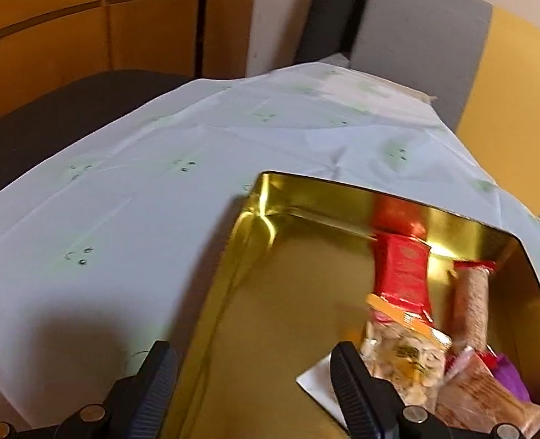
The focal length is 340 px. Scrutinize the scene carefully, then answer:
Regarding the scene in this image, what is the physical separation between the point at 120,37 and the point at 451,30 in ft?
2.97

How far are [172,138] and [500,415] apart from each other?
1.464 feet

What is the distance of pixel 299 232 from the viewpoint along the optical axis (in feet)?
1.02

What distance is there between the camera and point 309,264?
28.2cm

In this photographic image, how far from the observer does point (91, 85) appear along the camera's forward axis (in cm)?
57.1

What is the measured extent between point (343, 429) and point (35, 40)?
0.80 m

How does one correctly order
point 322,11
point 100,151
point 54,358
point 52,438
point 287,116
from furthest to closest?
point 322,11 > point 287,116 > point 100,151 > point 54,358 > point 52,438

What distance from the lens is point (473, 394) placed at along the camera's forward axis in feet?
0.55

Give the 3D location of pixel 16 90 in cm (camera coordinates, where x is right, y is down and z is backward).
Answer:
(-50.4, -28.2, -50.4)

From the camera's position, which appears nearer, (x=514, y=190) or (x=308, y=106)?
(x=308, y=106)

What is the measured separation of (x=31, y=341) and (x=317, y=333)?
216 millimetres

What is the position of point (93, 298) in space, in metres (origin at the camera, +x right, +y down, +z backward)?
(-0.137, 0.059, -0.230)

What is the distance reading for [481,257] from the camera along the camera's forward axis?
301 millimetres

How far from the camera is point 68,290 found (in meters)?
0.23

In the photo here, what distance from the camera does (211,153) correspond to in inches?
15.73

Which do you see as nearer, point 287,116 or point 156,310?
point 156,310

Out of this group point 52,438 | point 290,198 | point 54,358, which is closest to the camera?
point 52,438

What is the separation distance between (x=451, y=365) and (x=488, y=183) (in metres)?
0.36

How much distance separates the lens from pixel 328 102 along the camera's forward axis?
22.90 inches

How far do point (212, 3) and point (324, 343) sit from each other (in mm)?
1148

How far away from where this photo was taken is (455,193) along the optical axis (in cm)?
40.7

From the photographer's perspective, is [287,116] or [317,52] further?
[317,52]

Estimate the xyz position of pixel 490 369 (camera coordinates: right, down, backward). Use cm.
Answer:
(16.7, 10.5, -19.3)
